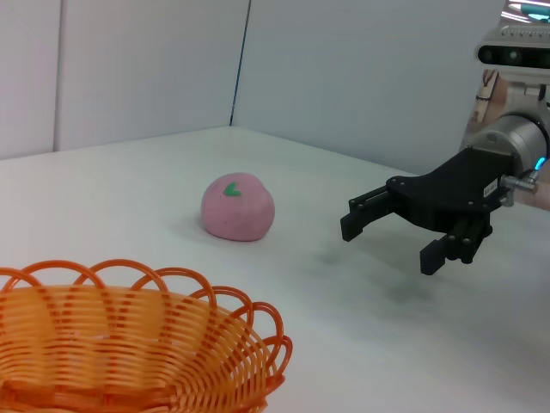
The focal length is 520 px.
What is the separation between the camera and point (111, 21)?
0.59 metres

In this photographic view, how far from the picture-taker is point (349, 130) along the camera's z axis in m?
0.83

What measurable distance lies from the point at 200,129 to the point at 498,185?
1.724ft

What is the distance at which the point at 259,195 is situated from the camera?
0.43 m

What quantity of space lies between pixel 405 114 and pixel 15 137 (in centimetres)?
53.9

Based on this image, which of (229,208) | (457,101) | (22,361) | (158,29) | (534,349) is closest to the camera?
(22,361)

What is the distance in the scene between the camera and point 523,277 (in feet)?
1.55

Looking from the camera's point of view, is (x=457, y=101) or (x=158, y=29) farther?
(x=457, y=101)

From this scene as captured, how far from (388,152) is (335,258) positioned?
1.397 feet

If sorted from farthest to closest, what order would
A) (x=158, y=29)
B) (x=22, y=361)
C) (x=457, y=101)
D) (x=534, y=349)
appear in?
(x=457, y=101) → (x=158, y=29) → (x=534, y=349) → (x=22, y=361)

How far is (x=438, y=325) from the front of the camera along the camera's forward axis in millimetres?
362

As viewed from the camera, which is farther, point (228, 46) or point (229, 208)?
point (228, 46)

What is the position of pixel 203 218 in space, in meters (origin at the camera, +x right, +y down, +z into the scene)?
(-0.056, 0.008, 0.443)

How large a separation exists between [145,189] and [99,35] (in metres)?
0.20

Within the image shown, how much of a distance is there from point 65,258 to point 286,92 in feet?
1.87

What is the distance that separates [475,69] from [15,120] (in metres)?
0.60

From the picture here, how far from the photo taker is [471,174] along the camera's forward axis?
388 millimetres

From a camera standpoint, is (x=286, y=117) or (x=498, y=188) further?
(x=286, y=117)

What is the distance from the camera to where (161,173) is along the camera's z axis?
0.58 metres

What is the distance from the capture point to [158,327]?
26.5cm

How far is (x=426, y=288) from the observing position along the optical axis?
16.32 inches

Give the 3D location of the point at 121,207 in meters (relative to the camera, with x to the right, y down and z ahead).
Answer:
(-0.130, -0.001, 0.462)

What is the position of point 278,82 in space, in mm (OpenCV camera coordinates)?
(16, -207, 855)
